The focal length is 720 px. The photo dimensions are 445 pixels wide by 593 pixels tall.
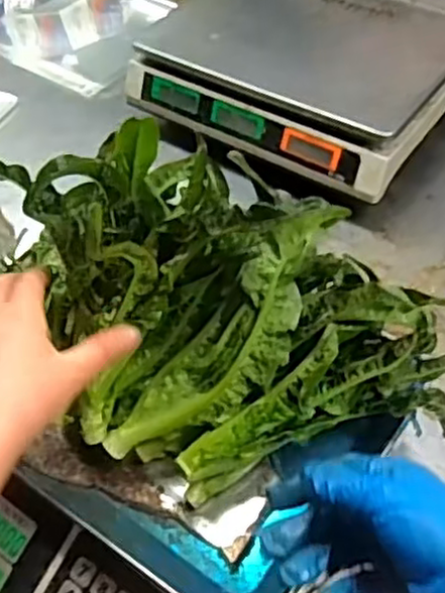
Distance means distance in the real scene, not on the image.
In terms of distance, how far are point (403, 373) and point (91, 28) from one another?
831 millimetres

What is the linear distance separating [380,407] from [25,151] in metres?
0.586

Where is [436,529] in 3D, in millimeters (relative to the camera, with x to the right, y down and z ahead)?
(96, 105, 330)

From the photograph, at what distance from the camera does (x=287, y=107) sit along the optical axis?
0.732 metres

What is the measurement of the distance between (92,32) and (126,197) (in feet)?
2.359

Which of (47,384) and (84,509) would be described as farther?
(84,509)

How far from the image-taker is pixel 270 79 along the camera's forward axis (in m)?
0.753

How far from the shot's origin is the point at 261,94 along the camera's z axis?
2.445 ft

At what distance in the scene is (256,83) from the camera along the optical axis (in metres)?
0.753

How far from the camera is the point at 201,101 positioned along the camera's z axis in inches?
31.37

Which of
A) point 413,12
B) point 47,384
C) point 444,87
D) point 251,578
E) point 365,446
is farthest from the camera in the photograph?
point 413,12

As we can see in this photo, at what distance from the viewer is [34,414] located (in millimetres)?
375

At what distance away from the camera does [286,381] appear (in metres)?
0.445

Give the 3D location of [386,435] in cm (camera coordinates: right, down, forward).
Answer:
(10.8, 9.1, 48.1)

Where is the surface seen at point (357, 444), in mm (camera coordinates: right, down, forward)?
(90, 99, 489)

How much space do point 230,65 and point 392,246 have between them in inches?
10.30

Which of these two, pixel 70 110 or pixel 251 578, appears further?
pixel 70 110

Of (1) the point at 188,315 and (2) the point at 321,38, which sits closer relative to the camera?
(1) the point at 188,315

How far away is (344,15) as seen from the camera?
2.686 ft

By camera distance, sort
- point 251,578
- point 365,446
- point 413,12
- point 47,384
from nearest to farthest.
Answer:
1. point 47,384
2. point 251,578
3. point 365,446
4. point 413,12

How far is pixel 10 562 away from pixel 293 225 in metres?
0.299

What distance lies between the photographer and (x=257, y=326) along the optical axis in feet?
1.481

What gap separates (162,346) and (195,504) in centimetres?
10.4
